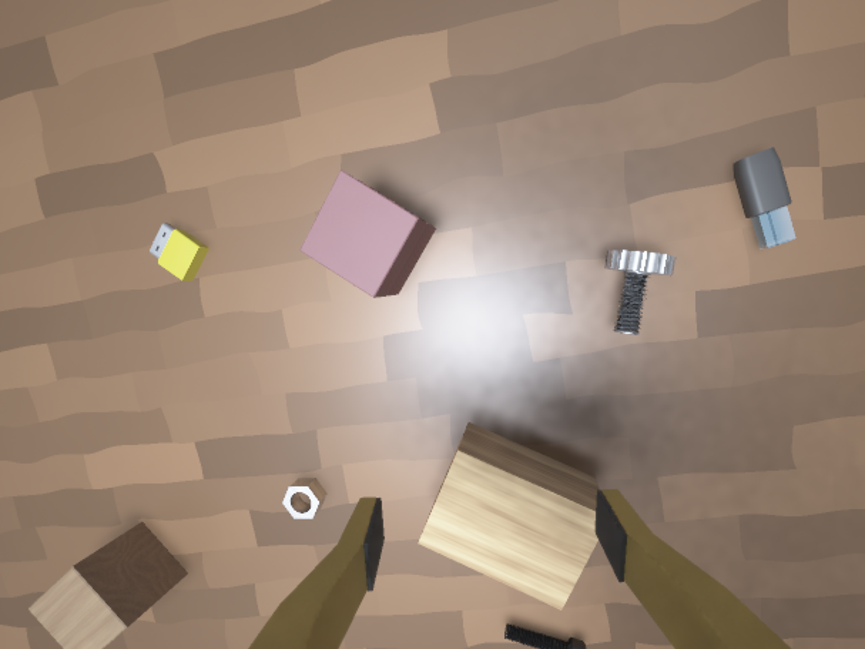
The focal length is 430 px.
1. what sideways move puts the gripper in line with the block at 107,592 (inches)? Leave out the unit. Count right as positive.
-8
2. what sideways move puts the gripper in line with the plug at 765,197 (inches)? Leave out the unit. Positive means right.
5
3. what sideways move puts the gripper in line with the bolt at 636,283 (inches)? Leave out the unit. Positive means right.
3
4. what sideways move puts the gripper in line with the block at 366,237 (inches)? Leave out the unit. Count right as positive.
-2
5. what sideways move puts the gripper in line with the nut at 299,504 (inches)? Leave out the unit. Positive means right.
-4
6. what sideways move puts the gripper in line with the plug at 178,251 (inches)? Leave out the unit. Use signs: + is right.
-6
